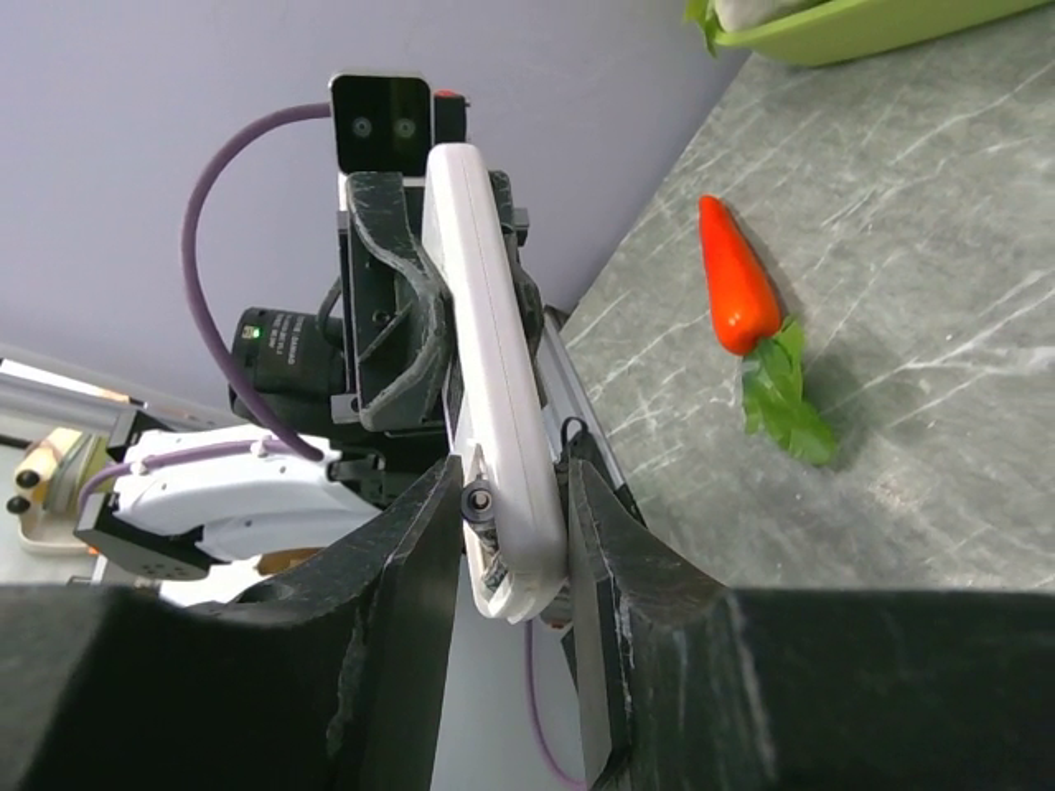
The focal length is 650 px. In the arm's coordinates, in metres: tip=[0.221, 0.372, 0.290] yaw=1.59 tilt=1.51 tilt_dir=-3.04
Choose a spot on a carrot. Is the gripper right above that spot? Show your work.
Carrot: at (745, 312)
Going straight down, the gripper lands: right of the image
Error right in the image ≈ -0.086 m
Error up in the image ≈ 0.224 m
Image right, in the arm's axes = (cos(yaw), sin(yaw)) = (cos(1.59), sin(1.59)) = (-0.019, 1.000)
Image up, in the arm's axes = (-sin(yaw), cos(yaw)) = (-1.000, -0.019)
Move = error right × image right + error up × image up = -0.086 × (-0.019, 1.000) + 0.224 × (-1.000, -0.019) = (-0.222, -0.090) m
New position = tip + move = (0.221, 0.372) + (-0.222, -0.090) = (-0.001, 0.282) m
Length of the move = √((-0.222)² + (-0.090)²) = 0.240 m
Lined up (within 0.02 m)? 0.240 ≥ 0.02, so no
